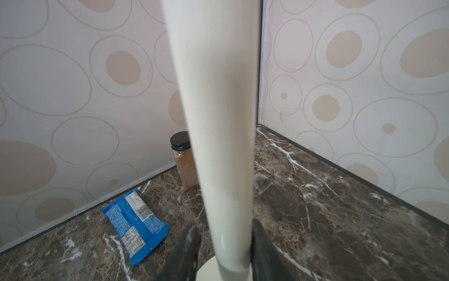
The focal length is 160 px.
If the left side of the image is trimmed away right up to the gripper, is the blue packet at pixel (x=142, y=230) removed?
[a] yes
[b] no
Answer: a
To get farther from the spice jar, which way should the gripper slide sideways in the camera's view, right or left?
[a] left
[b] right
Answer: b
